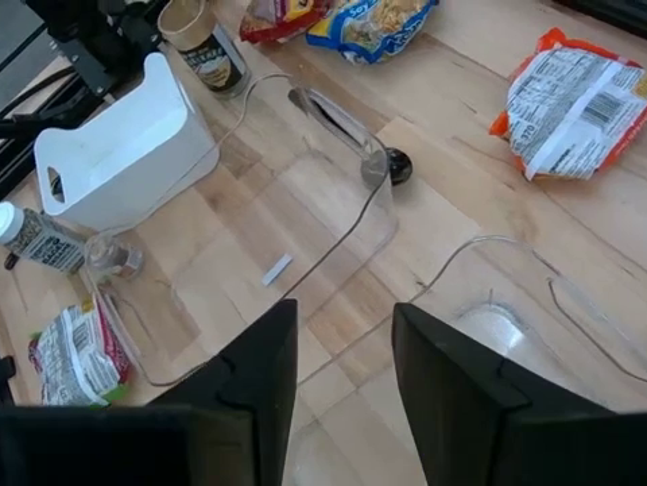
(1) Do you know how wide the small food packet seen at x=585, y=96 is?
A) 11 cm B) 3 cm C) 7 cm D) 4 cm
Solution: A
